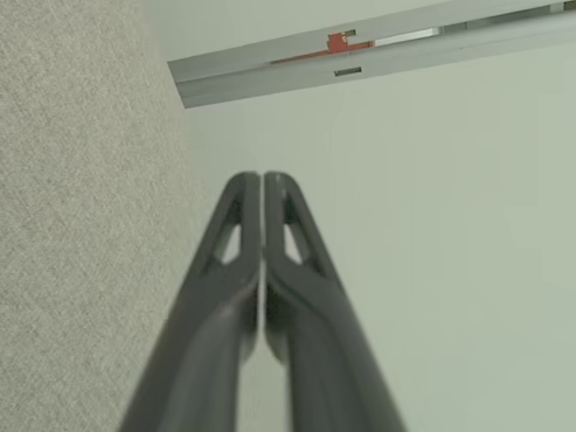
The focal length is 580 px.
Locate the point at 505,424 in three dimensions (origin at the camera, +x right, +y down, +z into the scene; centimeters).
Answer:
(41.2, 39.5, 116.2)

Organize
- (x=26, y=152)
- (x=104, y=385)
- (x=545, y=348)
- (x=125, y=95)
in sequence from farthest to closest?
(x=545, y=348) > (x=125, y=95) > (x=104, y=385) > (x=26, y=152)

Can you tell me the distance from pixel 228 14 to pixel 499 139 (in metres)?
0.397

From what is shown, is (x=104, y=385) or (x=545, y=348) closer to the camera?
(x=104, y=385)

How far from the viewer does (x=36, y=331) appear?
0.745ft

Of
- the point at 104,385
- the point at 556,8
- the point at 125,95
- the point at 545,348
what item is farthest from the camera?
the point at 545,348

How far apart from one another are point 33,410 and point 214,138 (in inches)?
24.03

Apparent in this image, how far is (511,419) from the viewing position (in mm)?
1152

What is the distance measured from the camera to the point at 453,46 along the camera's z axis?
2.324 ft

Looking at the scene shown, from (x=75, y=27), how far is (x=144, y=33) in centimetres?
10.4

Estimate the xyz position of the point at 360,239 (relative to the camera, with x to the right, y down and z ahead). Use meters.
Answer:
(0.111, 0.035, 0.903)

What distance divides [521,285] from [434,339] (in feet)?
0.584

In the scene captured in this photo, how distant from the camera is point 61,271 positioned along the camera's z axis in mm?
246

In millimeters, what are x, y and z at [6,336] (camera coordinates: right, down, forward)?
(-105, 45, 210)

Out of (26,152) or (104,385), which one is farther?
(104,385)

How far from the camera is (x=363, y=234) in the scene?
2.941 feet

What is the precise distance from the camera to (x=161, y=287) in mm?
346

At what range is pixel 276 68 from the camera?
73.6 cm

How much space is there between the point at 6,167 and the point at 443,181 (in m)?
0.696

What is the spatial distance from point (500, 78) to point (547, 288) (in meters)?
0.383

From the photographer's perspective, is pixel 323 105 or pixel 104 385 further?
pixel 323 105

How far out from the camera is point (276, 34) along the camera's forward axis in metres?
0.705

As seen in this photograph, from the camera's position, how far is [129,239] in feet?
1.018
